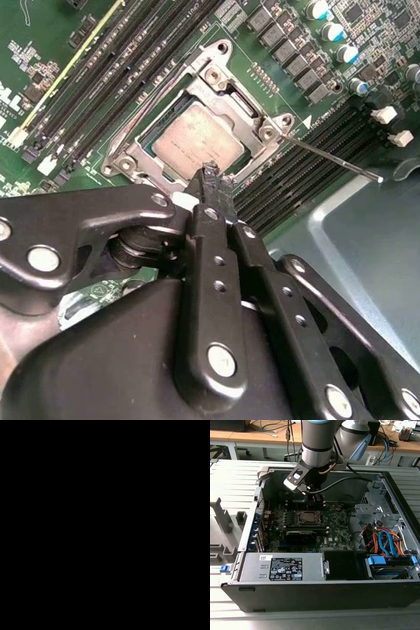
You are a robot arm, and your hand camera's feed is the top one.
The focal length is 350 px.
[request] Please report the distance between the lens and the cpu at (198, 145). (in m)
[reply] 0.197 meters.
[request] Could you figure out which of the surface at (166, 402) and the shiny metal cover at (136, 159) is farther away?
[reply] The shiny metal cover at (136, 159).
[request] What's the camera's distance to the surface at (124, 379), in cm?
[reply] 6.1 centimeters.
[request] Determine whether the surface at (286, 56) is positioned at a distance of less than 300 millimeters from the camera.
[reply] Yes.
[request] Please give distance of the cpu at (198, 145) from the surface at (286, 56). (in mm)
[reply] 64 millimeters.
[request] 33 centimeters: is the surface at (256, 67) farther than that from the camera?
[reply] No.
